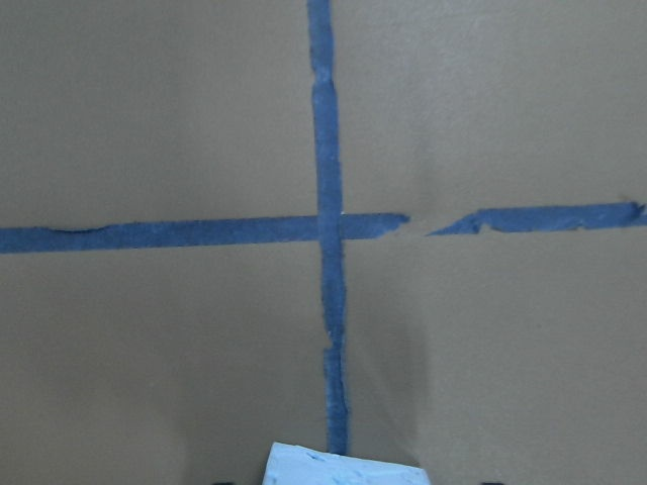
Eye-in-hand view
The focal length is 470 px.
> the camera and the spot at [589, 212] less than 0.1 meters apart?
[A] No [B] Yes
[A]
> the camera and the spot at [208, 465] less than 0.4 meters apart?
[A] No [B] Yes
[B]
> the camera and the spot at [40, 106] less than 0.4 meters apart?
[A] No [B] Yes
[B]
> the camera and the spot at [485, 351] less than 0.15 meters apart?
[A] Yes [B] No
[B]
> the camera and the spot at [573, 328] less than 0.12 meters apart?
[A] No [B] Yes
[A]
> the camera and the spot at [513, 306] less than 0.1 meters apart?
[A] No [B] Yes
[A]
